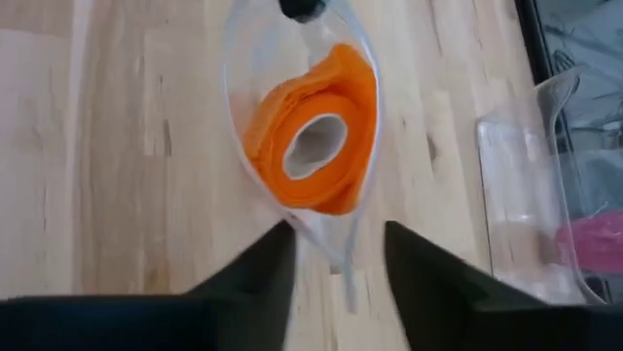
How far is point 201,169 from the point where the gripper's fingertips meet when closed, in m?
0.151

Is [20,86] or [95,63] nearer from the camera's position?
[20,86]

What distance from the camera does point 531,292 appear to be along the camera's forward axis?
34.4 centimetres

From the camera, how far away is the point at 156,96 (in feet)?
0.739

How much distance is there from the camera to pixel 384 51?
33.1cm

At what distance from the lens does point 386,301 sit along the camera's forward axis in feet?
0.879

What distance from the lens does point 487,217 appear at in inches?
13.46

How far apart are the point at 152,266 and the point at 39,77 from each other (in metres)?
0.140

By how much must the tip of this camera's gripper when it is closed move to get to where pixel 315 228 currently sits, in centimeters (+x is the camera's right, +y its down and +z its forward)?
(-0.8, 2.3, 14.6)

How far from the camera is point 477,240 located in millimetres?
328

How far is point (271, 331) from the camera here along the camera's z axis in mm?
82

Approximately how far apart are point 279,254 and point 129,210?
0.162 metres

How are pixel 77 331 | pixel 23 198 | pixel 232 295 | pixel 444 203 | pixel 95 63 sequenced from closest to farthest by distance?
pixel 77 331 → pixel 232 295 → pixel 23 198 → pixel 95 63 → pixel 444 203

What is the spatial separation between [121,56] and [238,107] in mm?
87

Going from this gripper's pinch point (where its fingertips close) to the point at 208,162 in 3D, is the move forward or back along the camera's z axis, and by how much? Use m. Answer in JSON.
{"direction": "forward", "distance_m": 0.121}

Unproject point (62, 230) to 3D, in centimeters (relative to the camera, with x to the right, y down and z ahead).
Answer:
(-15.0, 3.2, 18.6)

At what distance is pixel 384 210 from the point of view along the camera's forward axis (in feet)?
0.943

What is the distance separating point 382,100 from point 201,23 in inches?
6.96

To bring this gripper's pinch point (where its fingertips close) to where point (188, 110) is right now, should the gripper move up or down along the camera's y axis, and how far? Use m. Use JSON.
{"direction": "up", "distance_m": 0.067}

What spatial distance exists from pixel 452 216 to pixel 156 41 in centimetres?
30.8

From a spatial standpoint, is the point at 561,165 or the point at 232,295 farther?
the point at 561,165

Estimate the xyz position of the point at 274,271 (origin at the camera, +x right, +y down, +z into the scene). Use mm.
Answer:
(-10, 24, 78)

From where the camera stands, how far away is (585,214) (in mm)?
362

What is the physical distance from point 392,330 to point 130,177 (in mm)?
235

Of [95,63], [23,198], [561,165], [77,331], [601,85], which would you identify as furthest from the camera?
[561,165]

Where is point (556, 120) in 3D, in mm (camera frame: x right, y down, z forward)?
(334, -77, 427)

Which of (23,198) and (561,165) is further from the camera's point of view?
(561,165)
